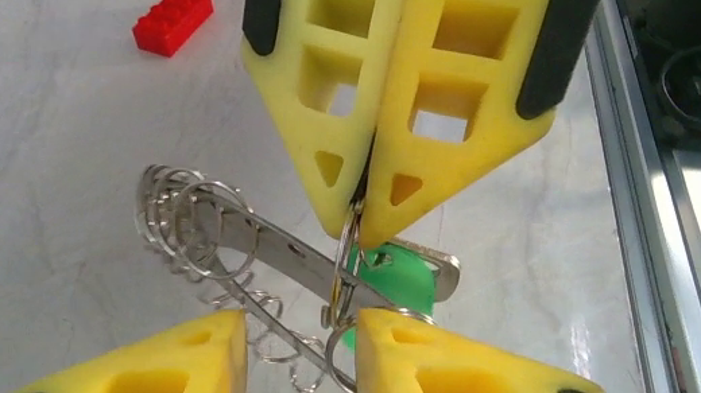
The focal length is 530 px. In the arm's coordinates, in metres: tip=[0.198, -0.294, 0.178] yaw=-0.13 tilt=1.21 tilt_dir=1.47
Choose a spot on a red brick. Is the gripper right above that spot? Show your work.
Red brick: pixel (173, 19)
Spot straight below the gripper: below the image
Offset right in the image ~ -0.103 m
Offset up in the image ~ 0.302 m
Image right, in the arm's axes = (cos(yaw), sin(yaw)) = (cos(-0.13), sin(-0.13)) = (0.992, -0.130)
Image up, in the arm's axes = (-sin(yaw), cos(yaw)) = (0.130, 0.992)
Move = offset right * image right + offset up * image up = -0.103 * (0.992, -0.130) + 0.302 * (0.130, 0.992) = (-0.063, 0.313) m
Target = tip + move = (0.198, -0.294) + (-0.063, 0.313) = (0.135, 0.019) m
Length of the move = sqrt((-0.063)**2 + 0.313**2) = 0.319 m
Lined up (within 0.02 m)? 0.319 >= 0.02, so no
